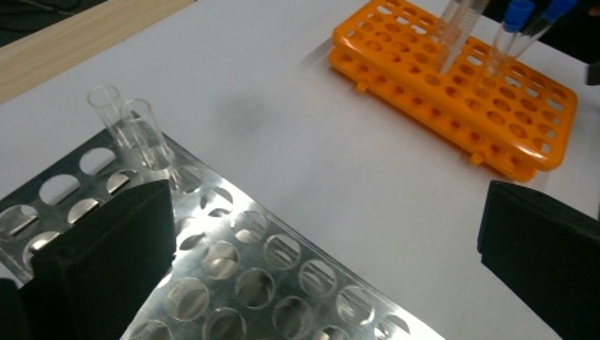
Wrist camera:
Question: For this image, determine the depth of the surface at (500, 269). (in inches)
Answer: 3.2 in.

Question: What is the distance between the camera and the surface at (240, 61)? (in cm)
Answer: The depth is 34.4 cm.

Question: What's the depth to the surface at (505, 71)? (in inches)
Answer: About 12.9 in from the camera.

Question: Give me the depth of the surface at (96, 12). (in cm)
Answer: The surface at (96, 12) sits about 37.8 cm away.

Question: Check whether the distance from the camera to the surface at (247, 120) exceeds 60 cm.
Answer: no

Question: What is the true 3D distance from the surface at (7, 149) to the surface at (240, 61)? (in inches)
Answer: Around 8.7 in.

